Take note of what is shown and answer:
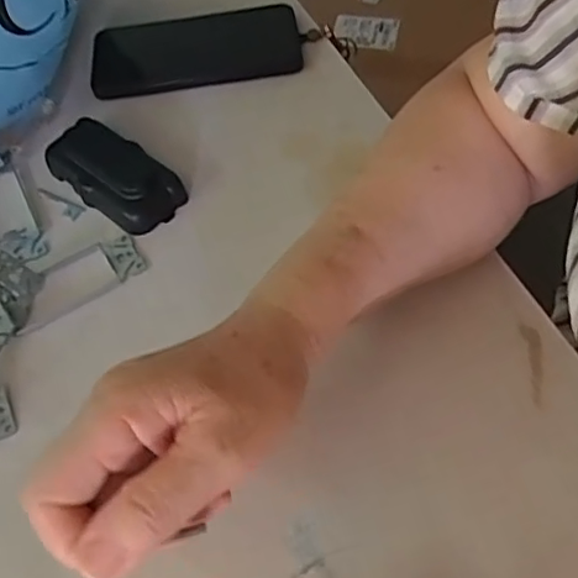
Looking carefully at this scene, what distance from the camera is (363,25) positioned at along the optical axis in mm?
1105

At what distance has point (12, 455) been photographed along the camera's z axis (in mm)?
385

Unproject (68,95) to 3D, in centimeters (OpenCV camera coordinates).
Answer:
(-17.4, -15.3, 53.4)

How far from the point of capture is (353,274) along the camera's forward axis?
0.34 metres

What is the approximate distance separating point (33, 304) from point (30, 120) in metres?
0.16

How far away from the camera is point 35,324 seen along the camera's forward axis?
0.43m

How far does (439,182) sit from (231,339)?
0.15 metres

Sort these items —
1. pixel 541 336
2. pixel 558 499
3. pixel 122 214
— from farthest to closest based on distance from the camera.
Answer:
pixel 122 214 > pixel 541 336 > pixel 558 499

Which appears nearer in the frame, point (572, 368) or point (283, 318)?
point (283, 318)

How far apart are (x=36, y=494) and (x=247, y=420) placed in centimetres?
8.3

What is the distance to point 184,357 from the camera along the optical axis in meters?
0.29

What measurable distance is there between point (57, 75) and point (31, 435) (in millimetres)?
284

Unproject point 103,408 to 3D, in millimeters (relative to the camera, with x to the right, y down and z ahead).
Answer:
(-72, 46, 270)

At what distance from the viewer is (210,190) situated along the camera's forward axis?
0.48 m

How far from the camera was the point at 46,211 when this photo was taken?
18.87 inches

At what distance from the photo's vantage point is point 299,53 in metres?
0.55

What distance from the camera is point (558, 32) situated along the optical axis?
0.32m

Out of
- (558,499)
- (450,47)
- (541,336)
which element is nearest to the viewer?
(558,499)

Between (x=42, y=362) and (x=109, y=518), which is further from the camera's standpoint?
(x=42, y=362)

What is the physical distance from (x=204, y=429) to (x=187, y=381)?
0.02 meters

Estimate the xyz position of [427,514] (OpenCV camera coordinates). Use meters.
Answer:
(0.072, 0.116, 0.362)

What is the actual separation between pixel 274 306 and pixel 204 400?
0.06 m
